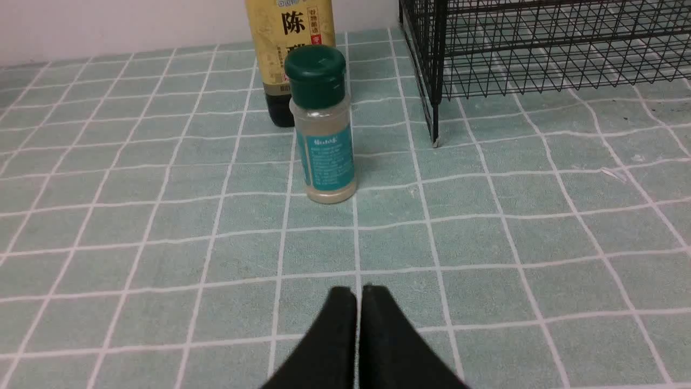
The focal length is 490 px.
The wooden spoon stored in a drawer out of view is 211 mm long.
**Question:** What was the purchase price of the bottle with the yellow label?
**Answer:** The price of the bottle cannot be determined from the photo.

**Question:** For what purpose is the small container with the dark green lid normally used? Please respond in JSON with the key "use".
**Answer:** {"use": "holding and dispensing seasoning"}

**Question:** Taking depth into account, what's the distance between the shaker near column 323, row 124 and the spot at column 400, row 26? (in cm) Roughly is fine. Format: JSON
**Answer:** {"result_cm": 31}

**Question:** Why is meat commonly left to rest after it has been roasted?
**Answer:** Resting allows the meat to retain more of its juices when it is carved.

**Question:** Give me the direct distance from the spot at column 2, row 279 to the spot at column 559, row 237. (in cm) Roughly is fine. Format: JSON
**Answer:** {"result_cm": 36}

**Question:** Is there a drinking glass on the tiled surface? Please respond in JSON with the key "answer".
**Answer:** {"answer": "no"}

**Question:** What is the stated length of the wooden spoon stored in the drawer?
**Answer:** The wooden spoon is stated to be 211 mm long.

